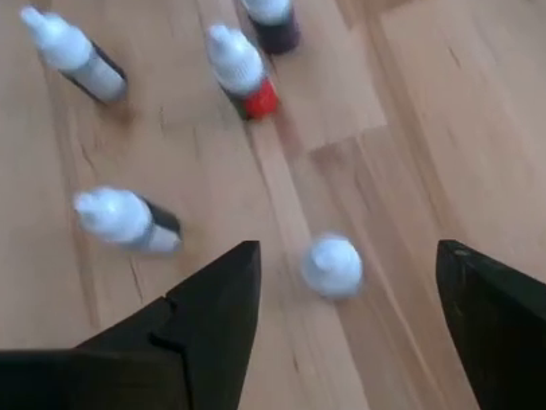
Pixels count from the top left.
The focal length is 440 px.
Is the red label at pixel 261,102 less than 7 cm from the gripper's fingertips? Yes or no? No.
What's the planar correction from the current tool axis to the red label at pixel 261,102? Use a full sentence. To line the gripper up with the red label at pixel 261,102 in its own frame, it should move 0.029 m to the left and 0.025 m up.
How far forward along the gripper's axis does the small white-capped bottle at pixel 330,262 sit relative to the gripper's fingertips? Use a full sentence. Measured along the approach axis, the fingertips are short of the small white-capped bottle at pixel 330,262 by 0.006 m.
